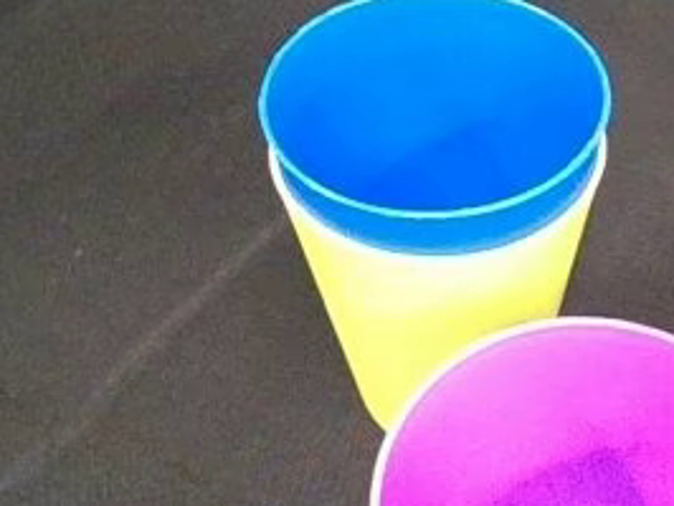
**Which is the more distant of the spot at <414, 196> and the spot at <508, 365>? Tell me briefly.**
The spot at <414, 196> is further away.

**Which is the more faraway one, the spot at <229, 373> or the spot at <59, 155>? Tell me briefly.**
The spot at <59, 155>, I'd say.

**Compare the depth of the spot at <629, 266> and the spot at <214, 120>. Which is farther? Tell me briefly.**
My answer is the spot at <214, 120>.

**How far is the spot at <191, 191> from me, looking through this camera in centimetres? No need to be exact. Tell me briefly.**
The camera is 31 centimeters from the spot at <191, 191>.

